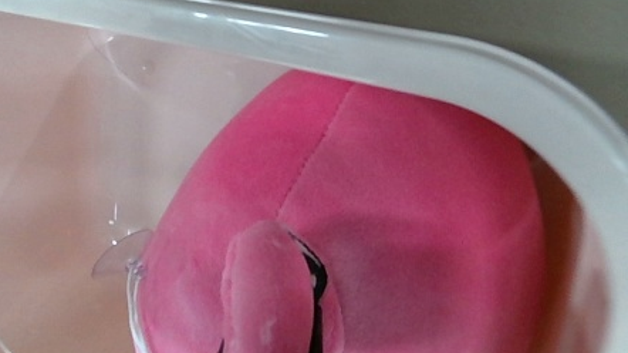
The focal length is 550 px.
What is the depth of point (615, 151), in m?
0.109
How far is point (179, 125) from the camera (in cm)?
34.1
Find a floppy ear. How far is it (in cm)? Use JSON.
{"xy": [267, 282], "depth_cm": 12.7}
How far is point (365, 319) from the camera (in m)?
0.164
